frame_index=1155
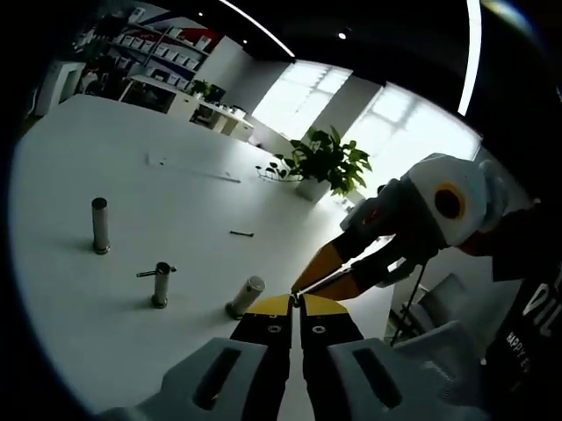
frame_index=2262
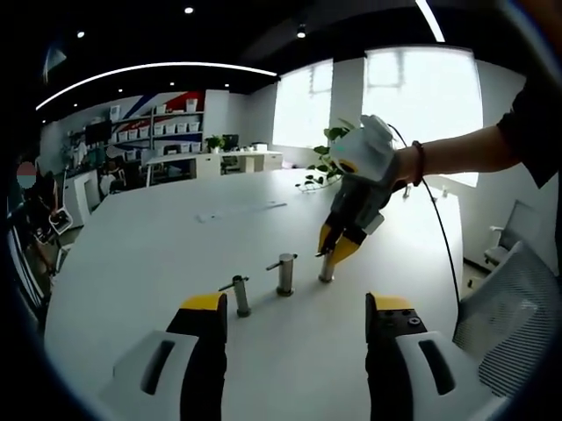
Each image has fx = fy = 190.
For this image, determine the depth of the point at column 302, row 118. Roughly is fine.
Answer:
136in
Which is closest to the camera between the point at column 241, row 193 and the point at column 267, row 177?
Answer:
the point at column 241, row 193
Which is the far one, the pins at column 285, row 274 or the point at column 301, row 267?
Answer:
the point at column 301, row 267
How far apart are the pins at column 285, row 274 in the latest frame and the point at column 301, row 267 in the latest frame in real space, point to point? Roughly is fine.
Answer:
3in
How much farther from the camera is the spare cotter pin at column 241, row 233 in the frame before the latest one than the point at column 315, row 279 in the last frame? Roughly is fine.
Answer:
2in
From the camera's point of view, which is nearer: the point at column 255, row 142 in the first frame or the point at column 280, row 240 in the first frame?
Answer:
the point at column 280, row 240 in the first frame
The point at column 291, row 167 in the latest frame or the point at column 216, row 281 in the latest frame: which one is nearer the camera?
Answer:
the point at column 216, row 281 in the latest frame
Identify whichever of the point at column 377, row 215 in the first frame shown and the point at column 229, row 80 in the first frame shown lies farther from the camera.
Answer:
the point at column 229, row 80 in the first frame shown
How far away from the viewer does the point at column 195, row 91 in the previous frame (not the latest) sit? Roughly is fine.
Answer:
94in
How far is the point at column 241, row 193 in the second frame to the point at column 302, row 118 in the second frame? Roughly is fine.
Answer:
131in
